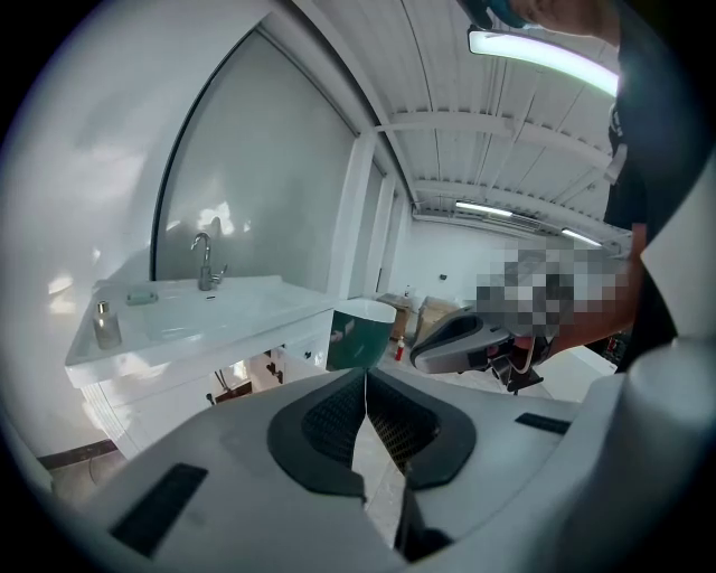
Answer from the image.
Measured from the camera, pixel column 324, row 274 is 1.76 m away.
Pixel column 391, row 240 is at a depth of 3.35 m.
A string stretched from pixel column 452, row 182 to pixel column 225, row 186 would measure 3.52 m.
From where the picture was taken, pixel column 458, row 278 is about 4.11 m away.
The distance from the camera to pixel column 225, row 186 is 0.69 m.
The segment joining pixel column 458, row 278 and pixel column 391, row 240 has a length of 2.23 m.
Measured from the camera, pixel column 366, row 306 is 1.92 m away.
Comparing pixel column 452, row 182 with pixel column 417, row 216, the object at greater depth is pixel column 417, row 216.
